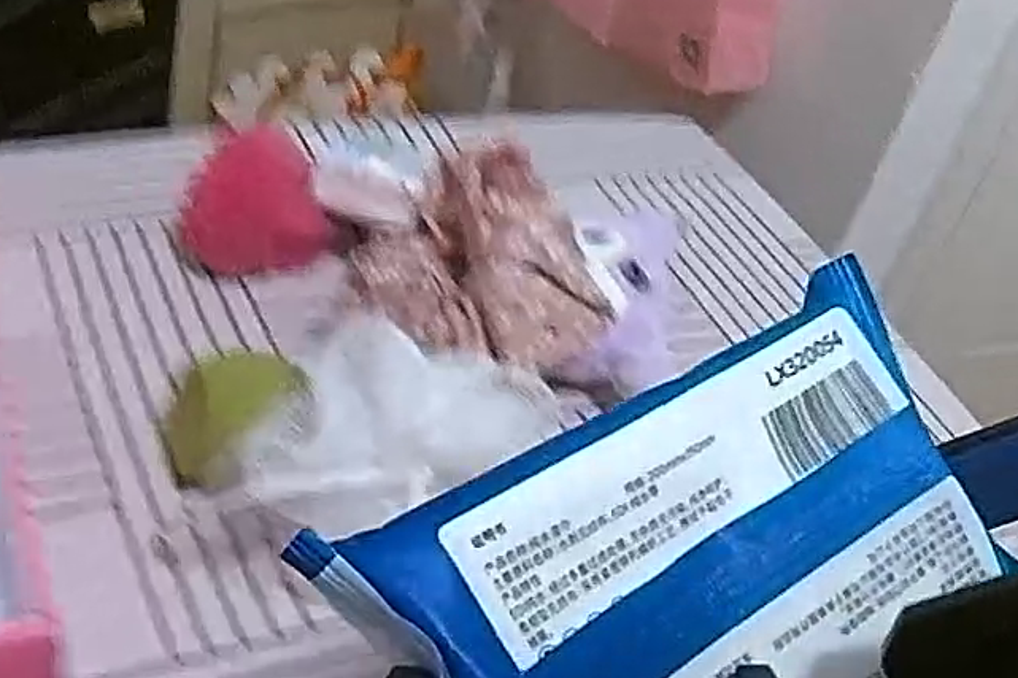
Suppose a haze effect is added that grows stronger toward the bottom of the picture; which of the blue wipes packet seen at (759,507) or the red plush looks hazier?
The blue wipes packet.
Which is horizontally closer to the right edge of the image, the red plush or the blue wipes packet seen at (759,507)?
The blue wipes packet.
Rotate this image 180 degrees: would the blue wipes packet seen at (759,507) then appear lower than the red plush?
No.
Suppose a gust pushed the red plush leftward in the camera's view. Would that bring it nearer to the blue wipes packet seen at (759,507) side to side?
No.
